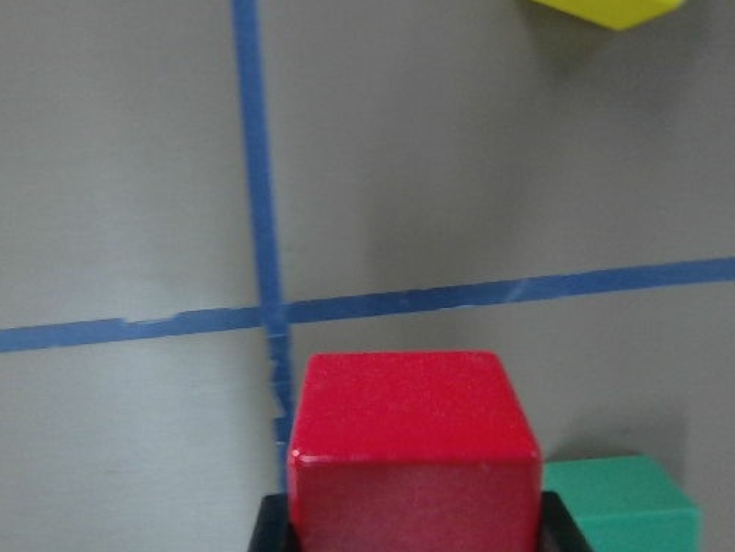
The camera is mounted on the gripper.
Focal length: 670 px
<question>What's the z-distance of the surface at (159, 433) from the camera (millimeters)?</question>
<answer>294</answer>
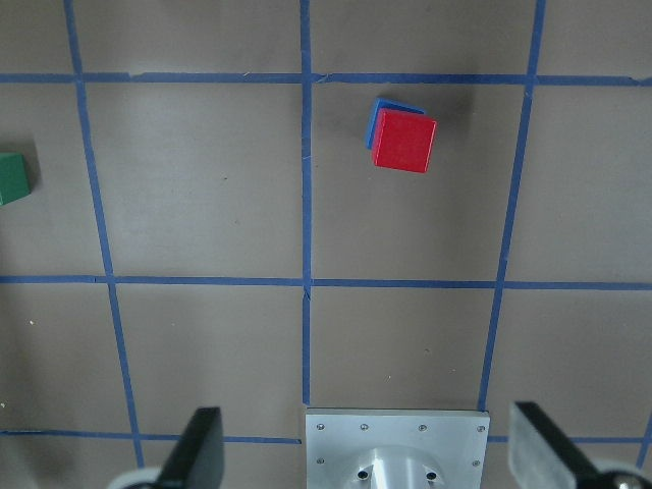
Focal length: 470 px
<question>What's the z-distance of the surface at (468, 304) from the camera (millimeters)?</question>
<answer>594</answer>
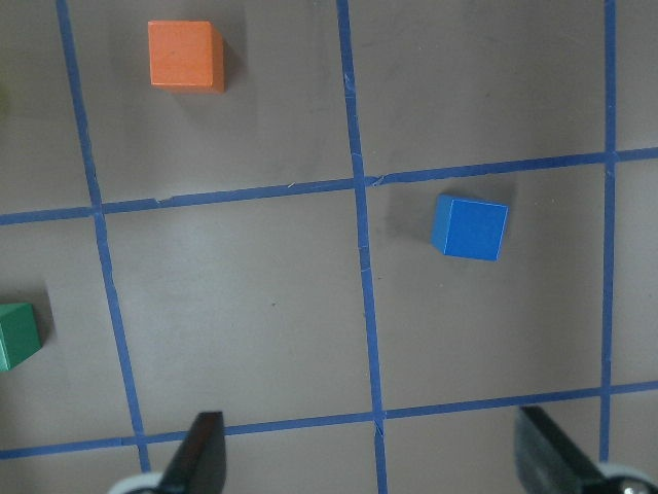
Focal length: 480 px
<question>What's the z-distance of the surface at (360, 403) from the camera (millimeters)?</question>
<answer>490</answer>
